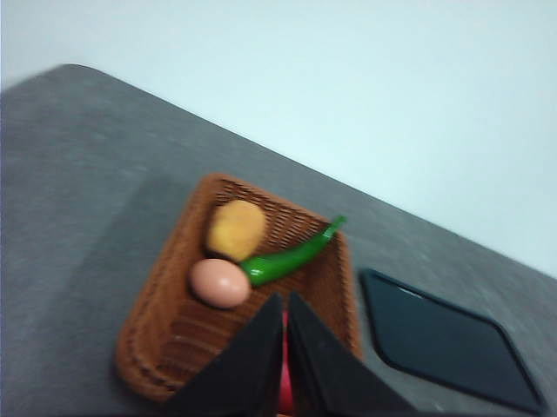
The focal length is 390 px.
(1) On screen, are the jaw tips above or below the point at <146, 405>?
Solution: Above.
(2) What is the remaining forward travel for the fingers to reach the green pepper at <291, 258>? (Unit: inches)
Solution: Approximately 11.8 inches.
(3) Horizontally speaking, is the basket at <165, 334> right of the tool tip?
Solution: No.
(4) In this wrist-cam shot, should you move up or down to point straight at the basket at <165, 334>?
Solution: Down.
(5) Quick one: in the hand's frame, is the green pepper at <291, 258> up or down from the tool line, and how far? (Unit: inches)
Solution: Down by 5.6 inches.
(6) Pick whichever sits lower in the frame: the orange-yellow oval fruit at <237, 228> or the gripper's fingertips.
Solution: The gripper's fingertips.
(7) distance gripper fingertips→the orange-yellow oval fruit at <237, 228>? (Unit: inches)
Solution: Approximately 11.5 inches.
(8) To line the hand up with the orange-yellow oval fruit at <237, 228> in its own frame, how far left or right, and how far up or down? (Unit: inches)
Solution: Left by 2.0 inches; down by 3.6 inches.
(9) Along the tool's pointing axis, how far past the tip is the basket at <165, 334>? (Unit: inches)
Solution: Approximately 6.7 inches.
